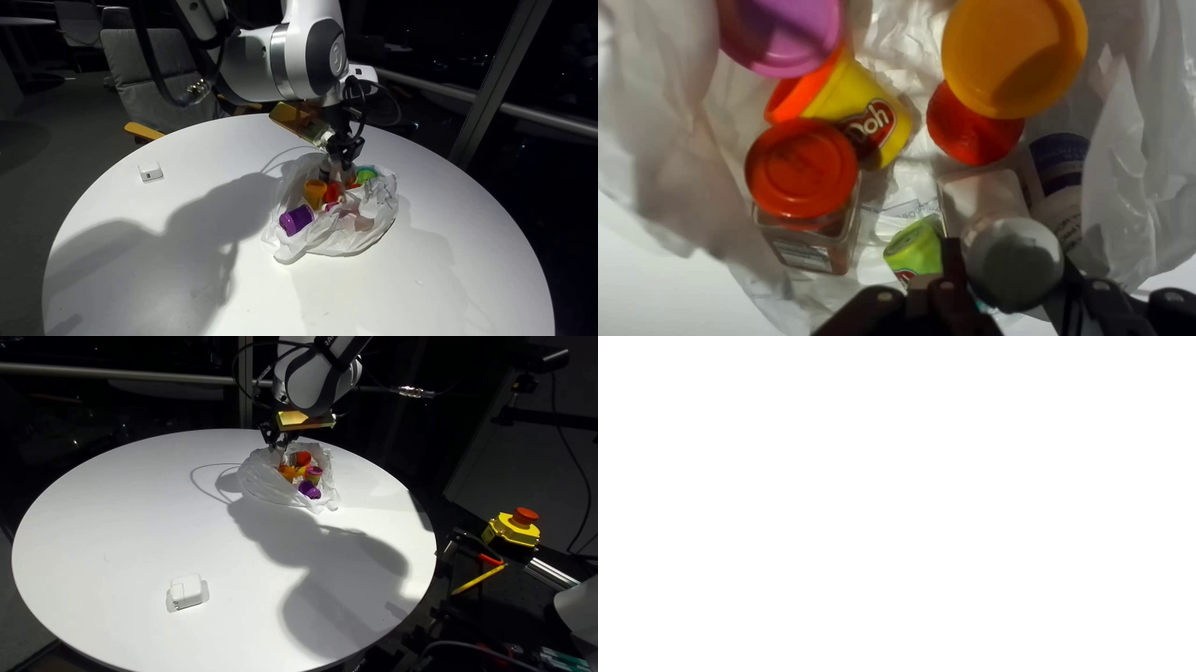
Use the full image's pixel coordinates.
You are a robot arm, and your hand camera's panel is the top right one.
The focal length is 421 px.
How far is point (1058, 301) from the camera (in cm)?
14.0
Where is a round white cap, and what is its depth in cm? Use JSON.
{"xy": [1017, 253], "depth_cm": 13.6}
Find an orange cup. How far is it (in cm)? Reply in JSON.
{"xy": [1013, 54], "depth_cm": 14.9}
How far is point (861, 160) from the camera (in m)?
0.191
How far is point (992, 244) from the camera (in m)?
0.136
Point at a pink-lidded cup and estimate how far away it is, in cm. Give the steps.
Location: (783, 39)
Opposite edges: (719, 39), (838, 39)
Size in the image = 838 - 719 = 119 px
Real size: about 4.3 cm
Depth = focal length * real size / size in the image = 421 * 4.3 / 119 = 15.2 cm
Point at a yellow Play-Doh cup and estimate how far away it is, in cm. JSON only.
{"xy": [866, 114], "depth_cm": 18.3}
